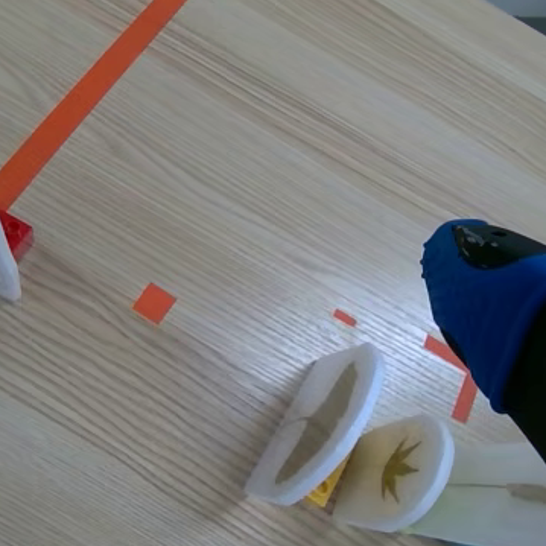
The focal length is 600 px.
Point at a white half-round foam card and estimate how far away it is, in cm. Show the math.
Position in the image: (326, 419)
Edge pixels: (278, 503), (367, 344)
Apparent span = √((367 - 278)² + (503 - 344)²) = 182 px
True span ≈ 8.8 cm
Depth = focal length × true span / apparent span = 600 × 8.8 / 182 = 29.0 cm
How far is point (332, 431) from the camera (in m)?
0.269
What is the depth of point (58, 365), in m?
0.332
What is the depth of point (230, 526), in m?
0.321
